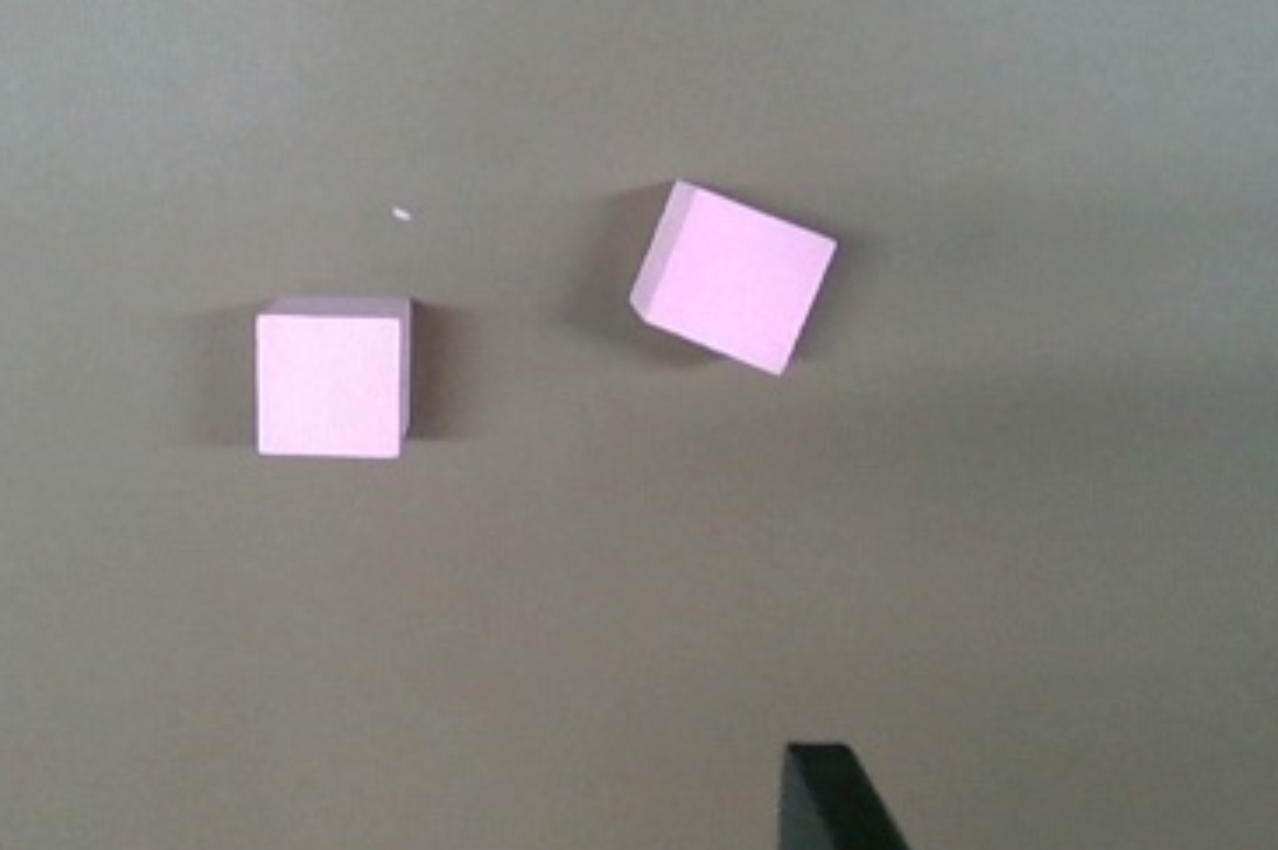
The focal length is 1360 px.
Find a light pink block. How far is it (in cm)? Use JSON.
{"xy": [733, 274], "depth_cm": 55.6}
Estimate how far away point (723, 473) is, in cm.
63.1
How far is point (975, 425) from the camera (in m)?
0.625
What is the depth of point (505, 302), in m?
0.624
